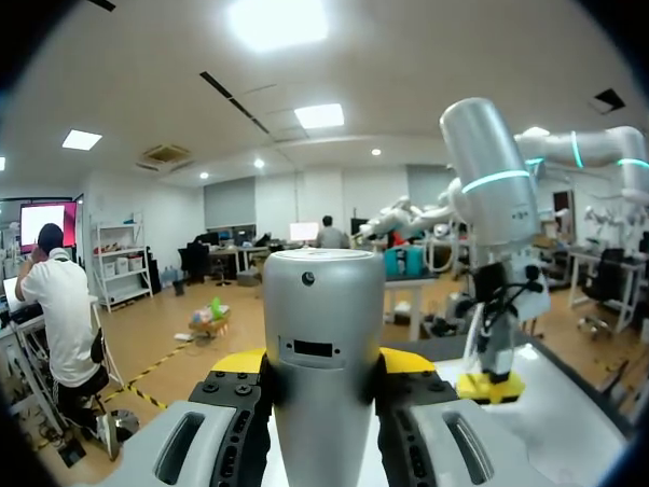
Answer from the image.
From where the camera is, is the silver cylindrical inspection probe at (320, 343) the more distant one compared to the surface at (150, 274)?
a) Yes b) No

b

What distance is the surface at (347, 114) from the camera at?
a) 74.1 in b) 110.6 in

b

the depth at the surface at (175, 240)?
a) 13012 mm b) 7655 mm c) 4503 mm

c

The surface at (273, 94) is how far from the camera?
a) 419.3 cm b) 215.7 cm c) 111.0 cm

b

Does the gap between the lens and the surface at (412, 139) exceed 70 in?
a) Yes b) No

a

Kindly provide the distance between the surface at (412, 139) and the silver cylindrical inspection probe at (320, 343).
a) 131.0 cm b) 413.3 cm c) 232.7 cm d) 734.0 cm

b

